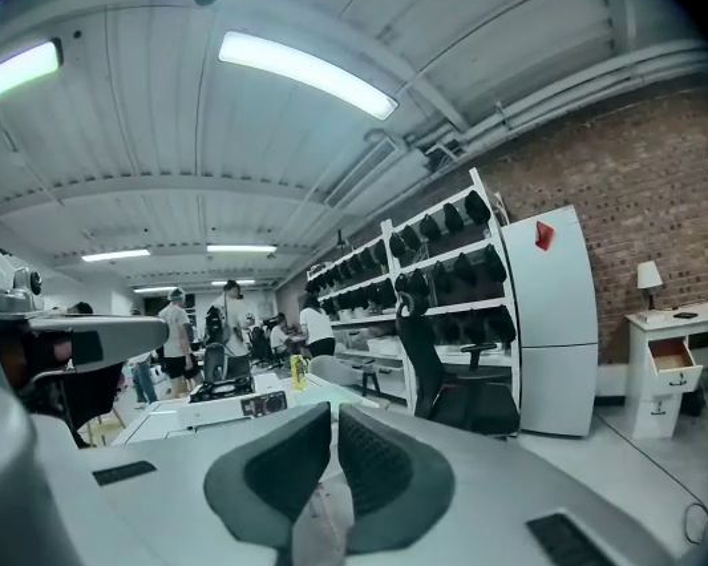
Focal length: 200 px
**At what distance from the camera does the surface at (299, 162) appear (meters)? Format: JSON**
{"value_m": 2.20}

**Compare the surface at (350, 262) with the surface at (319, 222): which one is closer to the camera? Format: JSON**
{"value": "surface at (350, 262)"}

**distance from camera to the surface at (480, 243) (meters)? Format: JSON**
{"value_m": 1.36}

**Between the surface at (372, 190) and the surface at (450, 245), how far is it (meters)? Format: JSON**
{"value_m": 1.18}

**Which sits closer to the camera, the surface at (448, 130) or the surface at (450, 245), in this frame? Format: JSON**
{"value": "surface at (448, 130)"}

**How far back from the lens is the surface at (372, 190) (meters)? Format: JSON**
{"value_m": 2.51}

